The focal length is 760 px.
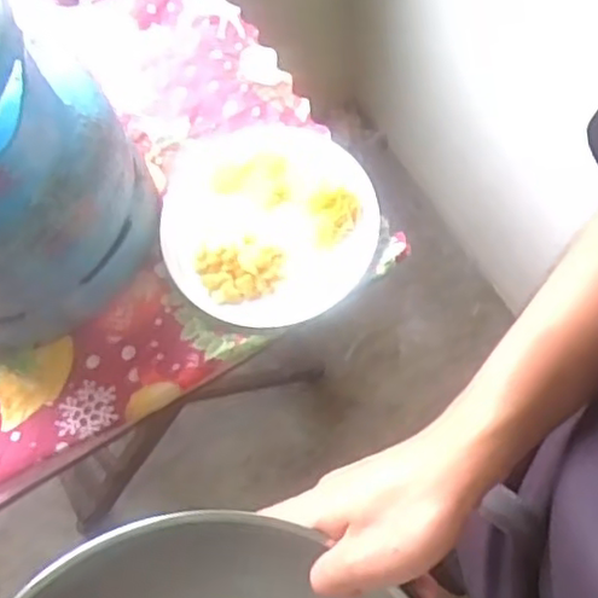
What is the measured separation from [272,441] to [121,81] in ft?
2.073

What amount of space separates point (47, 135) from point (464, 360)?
2.864 feet

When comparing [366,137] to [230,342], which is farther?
[366,137]

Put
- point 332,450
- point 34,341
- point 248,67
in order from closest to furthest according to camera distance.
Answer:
point 34,341 → point 248,67 → point 332,450

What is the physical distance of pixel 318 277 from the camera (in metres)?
0.721

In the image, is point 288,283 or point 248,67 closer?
point 288,283

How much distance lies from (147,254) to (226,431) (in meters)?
0.564

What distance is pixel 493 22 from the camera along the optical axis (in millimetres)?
972

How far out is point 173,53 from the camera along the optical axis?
0.857 m

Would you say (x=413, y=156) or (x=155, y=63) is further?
(x=413, y=156)

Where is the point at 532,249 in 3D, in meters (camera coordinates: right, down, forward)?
(0.369, -0.078, 1.191)

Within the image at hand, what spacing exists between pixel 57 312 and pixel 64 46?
33.5 centimetres

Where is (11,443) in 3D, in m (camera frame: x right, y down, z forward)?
(-0.260, 0.131, 0.699)

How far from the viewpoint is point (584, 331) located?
33.8 cm

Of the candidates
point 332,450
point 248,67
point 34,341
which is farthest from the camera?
point 332,450

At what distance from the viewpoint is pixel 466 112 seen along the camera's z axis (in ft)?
4.070

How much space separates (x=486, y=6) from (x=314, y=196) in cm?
44.1

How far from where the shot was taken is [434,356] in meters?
1.316

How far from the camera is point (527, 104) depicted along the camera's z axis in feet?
3.201

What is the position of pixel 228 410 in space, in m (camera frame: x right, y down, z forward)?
(-0.117, 0.186, 1.278)

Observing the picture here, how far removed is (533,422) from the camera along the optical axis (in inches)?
13.12

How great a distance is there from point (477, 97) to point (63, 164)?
0.752 metres

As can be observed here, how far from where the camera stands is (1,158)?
550mm
